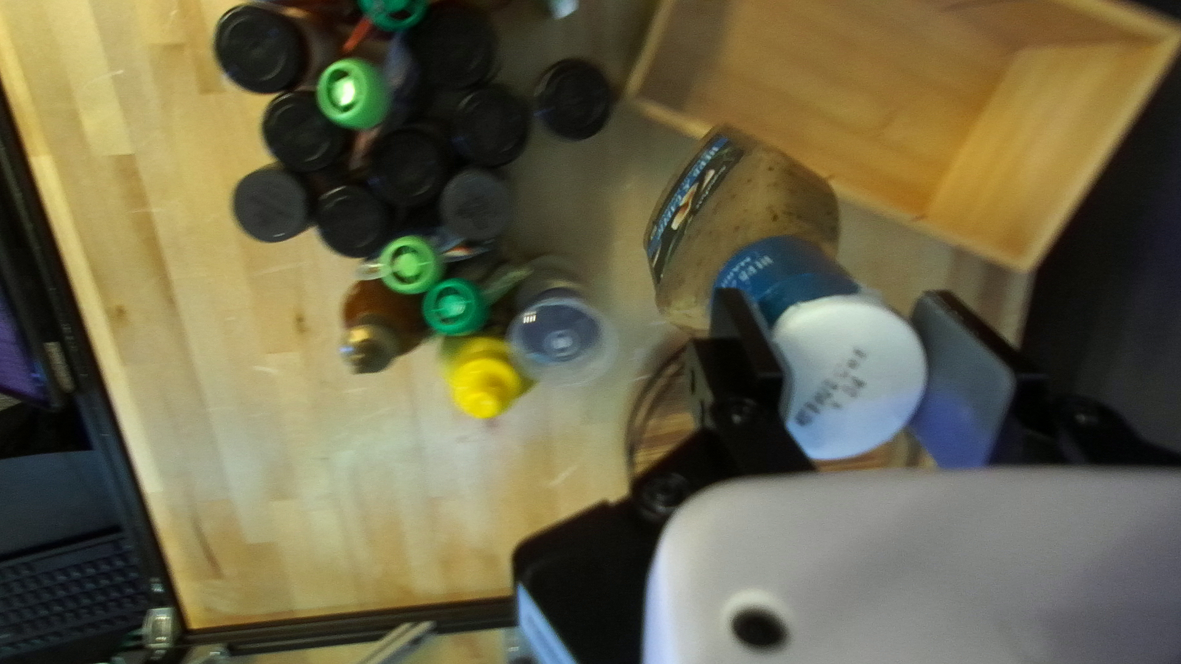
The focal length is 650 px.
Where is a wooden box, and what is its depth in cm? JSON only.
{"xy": [953, 104], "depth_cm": 47.5}
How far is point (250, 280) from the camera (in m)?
0.498
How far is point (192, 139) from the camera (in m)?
0.459
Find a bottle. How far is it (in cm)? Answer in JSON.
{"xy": [486, 381], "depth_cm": 38.6}
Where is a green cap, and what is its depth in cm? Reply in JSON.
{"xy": [350, 88], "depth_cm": 31.9}
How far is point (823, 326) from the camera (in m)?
0.140
